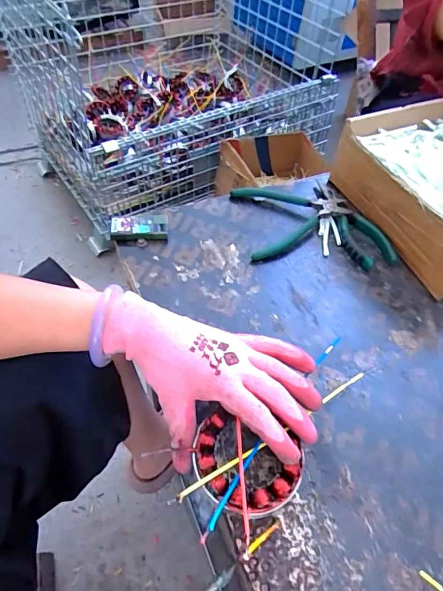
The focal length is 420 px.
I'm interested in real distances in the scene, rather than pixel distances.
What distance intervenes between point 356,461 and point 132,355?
21.3 centimetres

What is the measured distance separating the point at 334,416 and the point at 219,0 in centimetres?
163.4

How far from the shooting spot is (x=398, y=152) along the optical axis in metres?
0.525

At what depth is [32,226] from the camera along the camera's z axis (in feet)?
4.377

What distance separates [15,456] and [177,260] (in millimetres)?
255

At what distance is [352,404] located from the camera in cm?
40.1

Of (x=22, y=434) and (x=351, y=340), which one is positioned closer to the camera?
(x=22, y=434)

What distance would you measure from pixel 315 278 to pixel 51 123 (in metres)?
1.126

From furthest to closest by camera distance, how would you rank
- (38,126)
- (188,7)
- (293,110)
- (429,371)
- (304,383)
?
(188,7), (38,126), (293,110), (429,371), (304,383)

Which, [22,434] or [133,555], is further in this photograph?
[133,555]

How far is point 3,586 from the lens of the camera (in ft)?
1.324

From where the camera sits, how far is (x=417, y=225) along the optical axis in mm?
477

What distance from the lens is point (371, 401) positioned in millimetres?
406

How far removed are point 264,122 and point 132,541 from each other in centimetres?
111.3

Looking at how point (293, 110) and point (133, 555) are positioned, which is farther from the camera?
point (293, 110)

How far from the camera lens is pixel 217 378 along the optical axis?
322 mm

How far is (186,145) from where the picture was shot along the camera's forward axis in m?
1.132

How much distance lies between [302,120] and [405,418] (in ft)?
3.648

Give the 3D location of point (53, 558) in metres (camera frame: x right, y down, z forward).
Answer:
(-0.308, 0.481, 0.772)

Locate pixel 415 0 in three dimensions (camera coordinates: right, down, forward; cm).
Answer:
(30.9, -47.0, 67.1)

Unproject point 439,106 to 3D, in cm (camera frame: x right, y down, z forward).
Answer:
(29.8, -25.8, 57.6)

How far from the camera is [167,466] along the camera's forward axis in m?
0.701

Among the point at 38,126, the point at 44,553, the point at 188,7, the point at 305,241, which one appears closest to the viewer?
the point at 305,241
